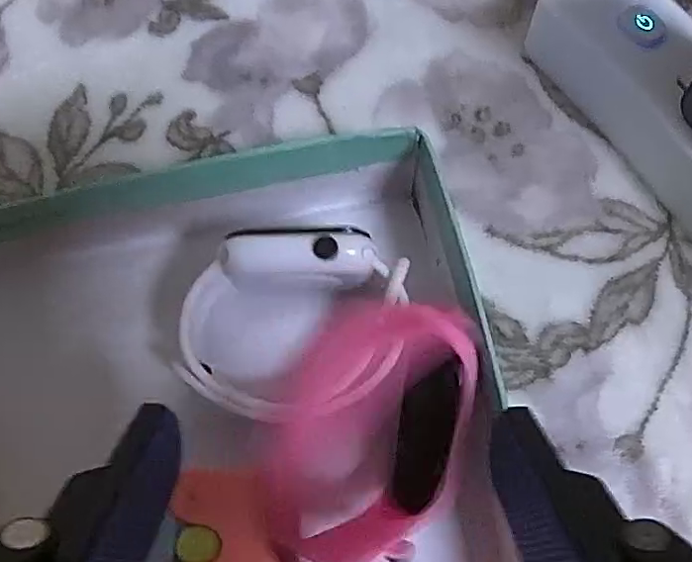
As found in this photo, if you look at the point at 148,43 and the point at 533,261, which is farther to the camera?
the point at 148,43

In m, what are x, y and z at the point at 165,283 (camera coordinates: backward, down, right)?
(-0.174, 0.001, -0.053)

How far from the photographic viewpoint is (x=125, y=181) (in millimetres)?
155

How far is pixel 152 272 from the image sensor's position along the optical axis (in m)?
0.175

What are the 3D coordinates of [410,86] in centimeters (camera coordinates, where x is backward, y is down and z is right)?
(-19.9, -6.6, 2.2)

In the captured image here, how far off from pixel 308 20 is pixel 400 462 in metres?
0.160

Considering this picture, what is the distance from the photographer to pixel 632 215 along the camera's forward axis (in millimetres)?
182

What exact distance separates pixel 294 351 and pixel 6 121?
14.3 centimetres

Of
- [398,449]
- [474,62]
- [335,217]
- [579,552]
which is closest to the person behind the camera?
[579,552]

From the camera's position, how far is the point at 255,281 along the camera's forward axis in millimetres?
150

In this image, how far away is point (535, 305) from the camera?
173mm

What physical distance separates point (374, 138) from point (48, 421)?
12.3 centimetres

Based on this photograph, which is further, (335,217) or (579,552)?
(335,217)

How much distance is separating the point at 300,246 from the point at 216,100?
86 mm

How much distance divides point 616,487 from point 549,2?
15.5 cm

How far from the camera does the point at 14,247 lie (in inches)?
6.64

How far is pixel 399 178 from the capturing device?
17.4 cm

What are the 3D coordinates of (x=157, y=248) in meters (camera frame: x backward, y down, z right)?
(-0.177, -0.009, -0.057)

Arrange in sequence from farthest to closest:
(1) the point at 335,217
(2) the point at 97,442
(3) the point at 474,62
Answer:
1. (3) the point at 474,62
2. (1) the point at 335,217
3. (2) the point at 97,442

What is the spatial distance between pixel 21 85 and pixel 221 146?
0.092m

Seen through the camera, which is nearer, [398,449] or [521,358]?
[398,449]

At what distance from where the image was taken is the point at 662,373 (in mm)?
164

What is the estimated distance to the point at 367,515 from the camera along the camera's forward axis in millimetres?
131
